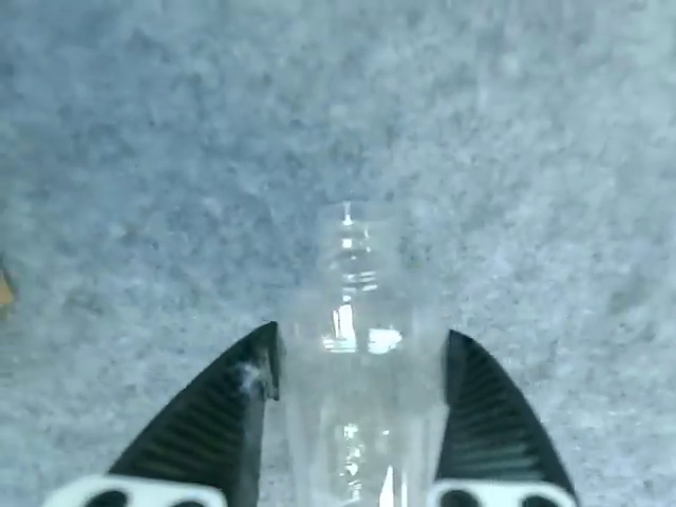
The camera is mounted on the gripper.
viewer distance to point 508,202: 122 mm
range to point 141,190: 123 mm
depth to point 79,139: 118 mm
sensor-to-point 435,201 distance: 122 mm
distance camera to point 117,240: 128 mm
